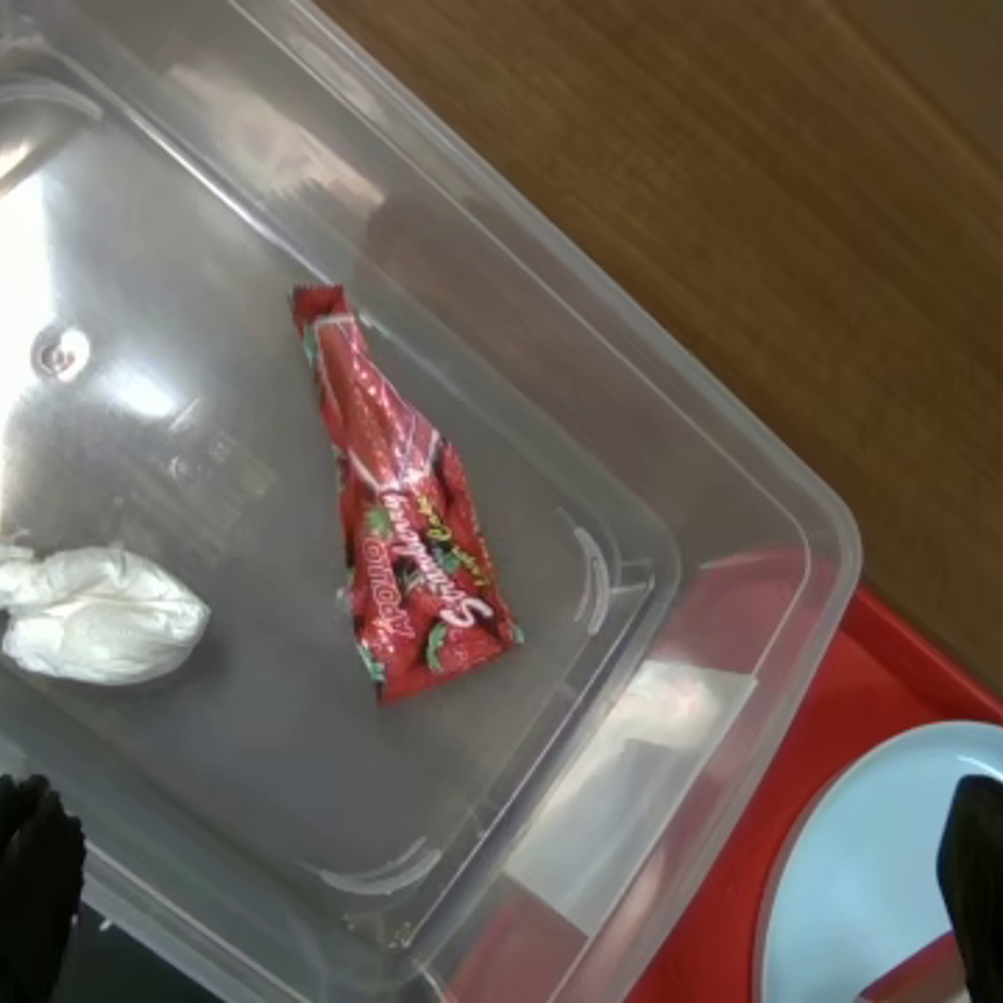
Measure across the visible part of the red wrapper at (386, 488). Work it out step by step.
Physical span: about 13.4 cm
Opposite edges: (318, 288), (452, 678)
Span in the image = sqrt((452 - 318)^2 + (678 - 288)^2) = 412 px
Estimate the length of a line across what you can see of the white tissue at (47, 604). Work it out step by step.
Physical span: about 3.1 cm
Opposite edges: (44, 672), (50, 558)
Span in the image = sqrt((50 - 44)^2 + (672 - 558)^2) = 114 px
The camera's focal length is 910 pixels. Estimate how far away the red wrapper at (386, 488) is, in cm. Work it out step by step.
Distance = focal length * physical span / span in the image = 910 * 13.4 / 412 = 29.6 cm
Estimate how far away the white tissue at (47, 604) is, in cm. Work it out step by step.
Distance = focal length * physical span / span in the image = 910 * 3.1 / 114 = 24.7 cm
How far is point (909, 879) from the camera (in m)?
0.347
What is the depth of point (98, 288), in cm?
29.2
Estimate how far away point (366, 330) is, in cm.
31.4
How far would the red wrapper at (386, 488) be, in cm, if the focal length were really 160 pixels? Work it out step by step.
Distance = focal length * physical span / span in the image = 160 * 13.4 / 412 = 5.2 cm
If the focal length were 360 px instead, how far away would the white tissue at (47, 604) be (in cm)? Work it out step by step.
Distance = focal length * physical span / span in the image = 360 * 3.1 / 114 = 9.8 cm
